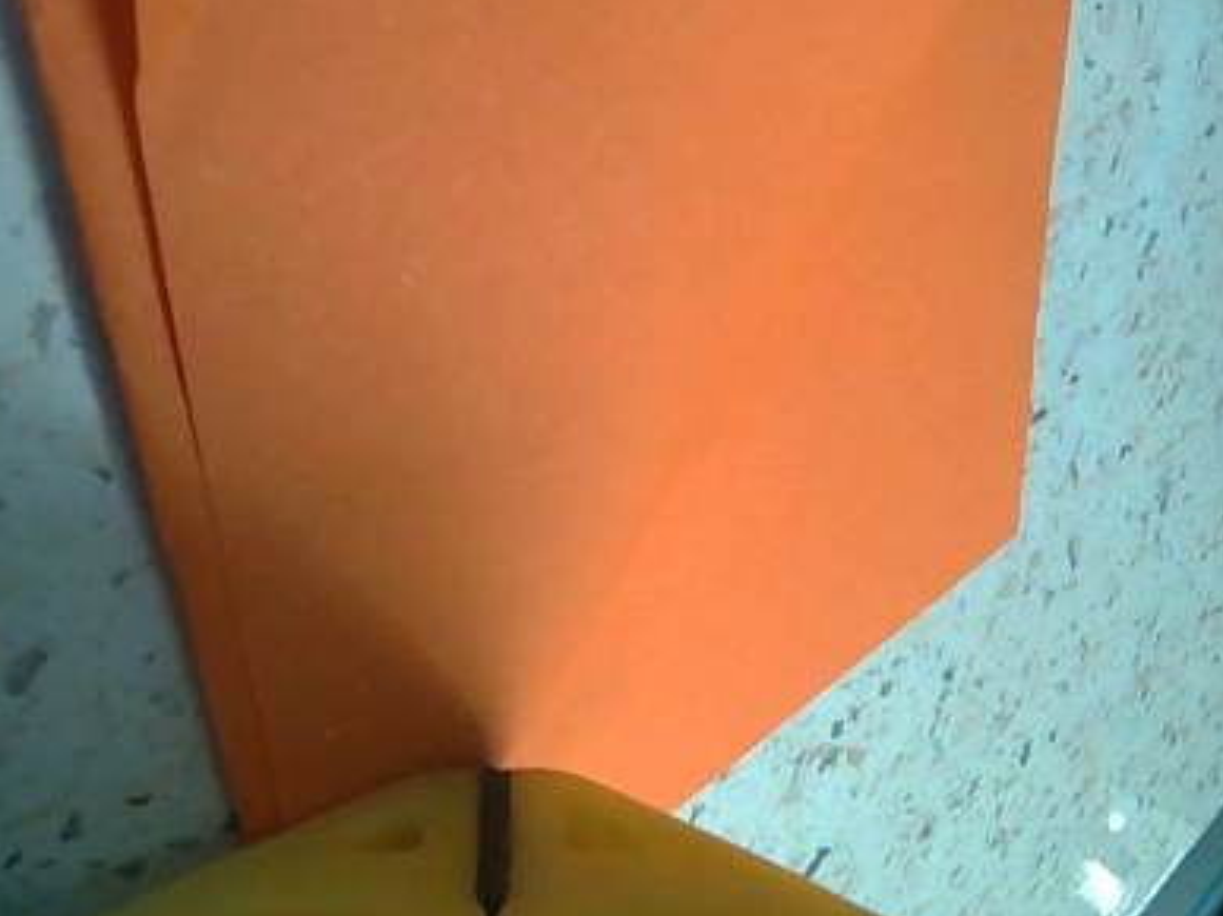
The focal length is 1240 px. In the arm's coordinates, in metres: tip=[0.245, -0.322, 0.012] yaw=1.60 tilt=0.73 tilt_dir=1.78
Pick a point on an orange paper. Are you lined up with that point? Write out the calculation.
Orange paper: at (551, 23)
Spot straight below the gripper: (472, 821)
Gap right in the image ~ 0.003 m
Gap up in the image ~ 0.059 m
Image right, in the arm's axes = (cos(yaw), sin(yaw)) = (cos(1.60), sin(1.60)) = (-0.029, 1.000)
Image up, in the arm's axes = (-sin(yaw), cos(yaw)) = (-1.000, -0.029)
Move = gap right * image right + gap up * image up = 0.003 * (-0.029, 1.000) + 0.059 * (-1.000, -0.029) = (-0.059, 0.001) m
New position = tip + move = (0.245, -0.322) + (-0.059, 0.001) = (0.186, -0.321) m
Length of the move = sqrt((-0.059)**2 + 0.001**2) = 0.059 m
Lined up (within 0.02 m)? 0.059 >= 0.02, so no
